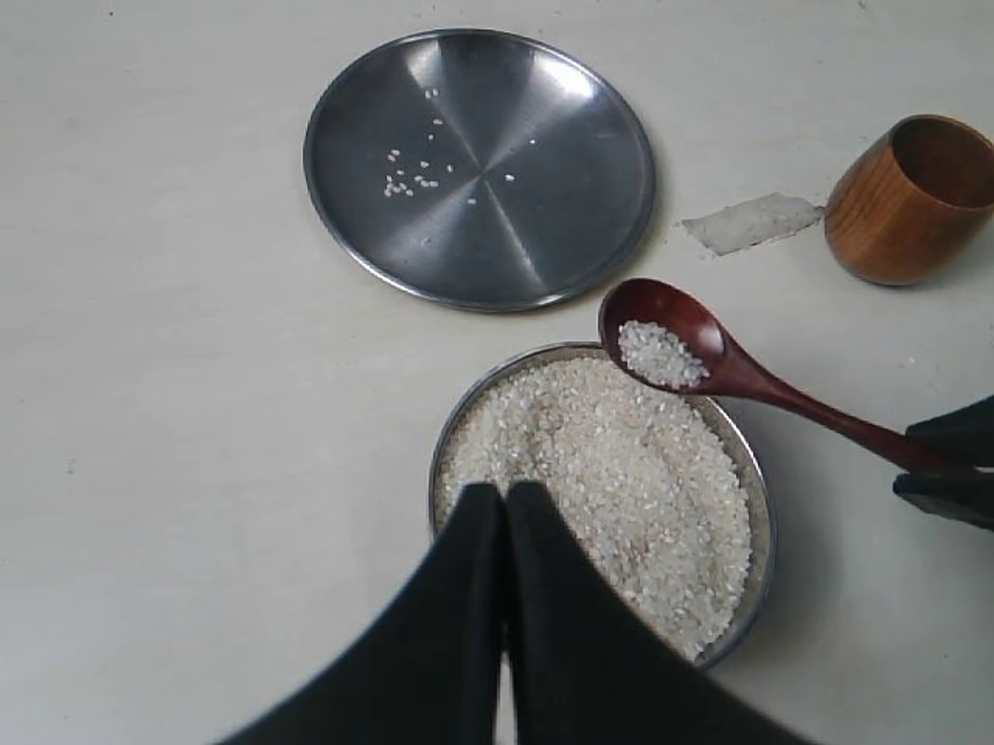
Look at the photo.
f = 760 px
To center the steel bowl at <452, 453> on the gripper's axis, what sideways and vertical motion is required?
left: 1.8 centimetres, then down: 7.9 centimetres
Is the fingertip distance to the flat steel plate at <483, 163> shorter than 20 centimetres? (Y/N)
N
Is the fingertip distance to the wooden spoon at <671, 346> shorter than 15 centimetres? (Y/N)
N
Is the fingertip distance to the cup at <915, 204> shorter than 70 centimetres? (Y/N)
Y
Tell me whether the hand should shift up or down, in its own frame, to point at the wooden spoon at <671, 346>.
down
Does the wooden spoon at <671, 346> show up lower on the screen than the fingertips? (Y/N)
N
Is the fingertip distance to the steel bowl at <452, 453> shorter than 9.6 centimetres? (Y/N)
N
